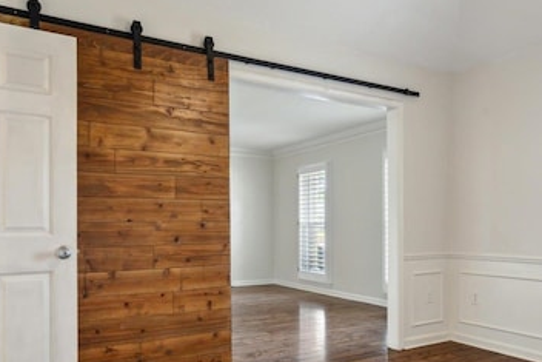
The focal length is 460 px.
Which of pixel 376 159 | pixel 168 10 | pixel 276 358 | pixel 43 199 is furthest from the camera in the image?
pixel 376 159

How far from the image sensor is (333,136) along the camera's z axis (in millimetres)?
7279

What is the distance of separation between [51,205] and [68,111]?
20.6 inches

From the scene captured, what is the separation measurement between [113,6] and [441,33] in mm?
2554

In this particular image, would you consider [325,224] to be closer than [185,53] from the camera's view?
No

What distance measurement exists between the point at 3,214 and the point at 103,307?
75cm

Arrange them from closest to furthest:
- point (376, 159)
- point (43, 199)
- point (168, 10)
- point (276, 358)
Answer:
point (43, 199), point (168, 10), point (276, 358), point (376, 159)

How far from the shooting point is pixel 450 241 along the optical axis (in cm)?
436

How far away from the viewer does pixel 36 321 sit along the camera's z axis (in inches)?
98.5

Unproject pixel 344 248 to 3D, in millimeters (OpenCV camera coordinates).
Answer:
(1149, 1059, 7034)

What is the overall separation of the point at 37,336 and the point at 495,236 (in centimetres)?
357

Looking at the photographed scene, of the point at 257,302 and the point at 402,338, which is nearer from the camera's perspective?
the point at 402,338

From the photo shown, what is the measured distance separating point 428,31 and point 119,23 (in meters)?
2.41

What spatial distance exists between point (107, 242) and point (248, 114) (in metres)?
3.58

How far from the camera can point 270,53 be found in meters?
3.51

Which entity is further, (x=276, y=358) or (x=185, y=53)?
(x=276, y=358)

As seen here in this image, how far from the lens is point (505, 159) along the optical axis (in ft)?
12.9

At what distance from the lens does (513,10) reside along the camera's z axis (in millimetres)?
3494

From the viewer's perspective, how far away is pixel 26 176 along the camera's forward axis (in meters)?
2.55

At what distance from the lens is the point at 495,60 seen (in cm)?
409

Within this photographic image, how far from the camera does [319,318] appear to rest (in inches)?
215

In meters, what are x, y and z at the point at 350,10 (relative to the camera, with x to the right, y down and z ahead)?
(0.60, -1.26, 3.50)

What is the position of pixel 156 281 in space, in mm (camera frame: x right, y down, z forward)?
(-714, 639, 2945)
